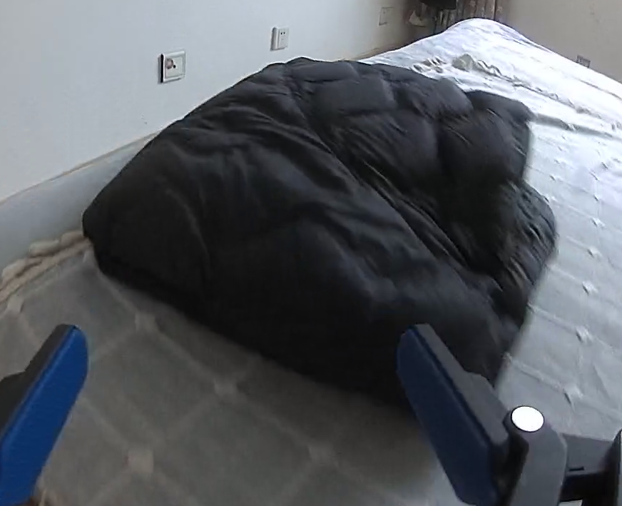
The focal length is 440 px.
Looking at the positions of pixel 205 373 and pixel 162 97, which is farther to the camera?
pixel 162 97

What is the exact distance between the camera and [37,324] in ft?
0.723

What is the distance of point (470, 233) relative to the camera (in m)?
0.257

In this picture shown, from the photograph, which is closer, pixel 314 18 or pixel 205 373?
pixel 205 373

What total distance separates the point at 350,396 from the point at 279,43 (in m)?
1.405

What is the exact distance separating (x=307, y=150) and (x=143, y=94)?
3.132 feet

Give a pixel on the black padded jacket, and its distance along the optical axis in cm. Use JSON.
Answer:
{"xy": [329, 222], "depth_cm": 22.2}

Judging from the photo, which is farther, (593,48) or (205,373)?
(593,48)

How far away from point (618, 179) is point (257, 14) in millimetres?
1141

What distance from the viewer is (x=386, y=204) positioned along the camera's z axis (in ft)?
0.800

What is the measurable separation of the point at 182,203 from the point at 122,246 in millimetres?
49

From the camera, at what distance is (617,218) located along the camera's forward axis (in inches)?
18.66

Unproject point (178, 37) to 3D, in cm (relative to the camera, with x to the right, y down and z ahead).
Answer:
(-34.3, -57.9, 103.6)

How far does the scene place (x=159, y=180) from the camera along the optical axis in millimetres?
238

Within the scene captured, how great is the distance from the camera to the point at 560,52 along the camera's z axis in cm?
200.4

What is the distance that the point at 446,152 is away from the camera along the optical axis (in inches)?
11.30

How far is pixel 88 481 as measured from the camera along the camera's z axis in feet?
0.581

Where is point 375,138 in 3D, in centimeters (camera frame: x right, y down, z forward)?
(4.4, -7.5, 28.2)
